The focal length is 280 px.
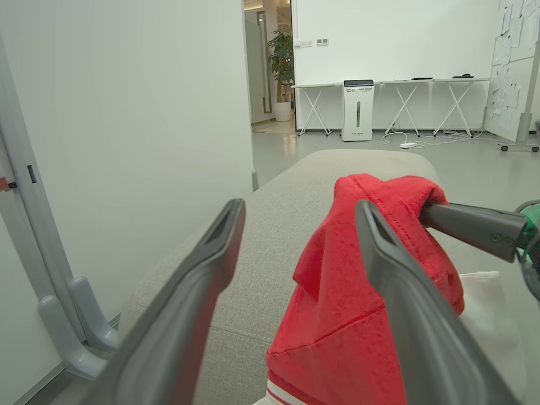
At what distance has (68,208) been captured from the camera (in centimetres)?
61.1

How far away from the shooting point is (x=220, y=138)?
1.132 m

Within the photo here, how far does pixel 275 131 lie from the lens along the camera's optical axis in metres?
4.529

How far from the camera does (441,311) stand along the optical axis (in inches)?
2.35

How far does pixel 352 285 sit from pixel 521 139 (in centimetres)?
320.0

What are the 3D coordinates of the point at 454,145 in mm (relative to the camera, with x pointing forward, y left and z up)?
(2772, -1983, 606)

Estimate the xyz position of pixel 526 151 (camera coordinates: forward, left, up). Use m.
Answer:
(2.413, -2.493, 0.494)

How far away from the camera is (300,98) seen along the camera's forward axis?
4041mm

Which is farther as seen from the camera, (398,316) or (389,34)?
(389,34)

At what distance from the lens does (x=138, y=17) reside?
71.1 centimetres

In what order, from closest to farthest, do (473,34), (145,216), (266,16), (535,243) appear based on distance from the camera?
(535,243)
(145,216)
(473,34)
(266,16)

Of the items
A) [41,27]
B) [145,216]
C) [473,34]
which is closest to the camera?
[41,27]

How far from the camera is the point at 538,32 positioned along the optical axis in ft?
6.299

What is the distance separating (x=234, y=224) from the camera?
0.301 feet

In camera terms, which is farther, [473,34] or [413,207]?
[473,34]

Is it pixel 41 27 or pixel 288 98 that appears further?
pixel 288 98

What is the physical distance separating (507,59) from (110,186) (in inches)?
137.76

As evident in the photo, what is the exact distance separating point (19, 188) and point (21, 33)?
28.1cm

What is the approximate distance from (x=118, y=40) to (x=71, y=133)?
0.263m

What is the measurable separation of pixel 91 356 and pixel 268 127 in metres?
4.334

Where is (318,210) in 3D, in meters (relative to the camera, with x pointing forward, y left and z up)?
(0.568, -0.101, -0.016)

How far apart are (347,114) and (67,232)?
3.219m

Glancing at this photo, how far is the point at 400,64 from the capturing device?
320.8cm
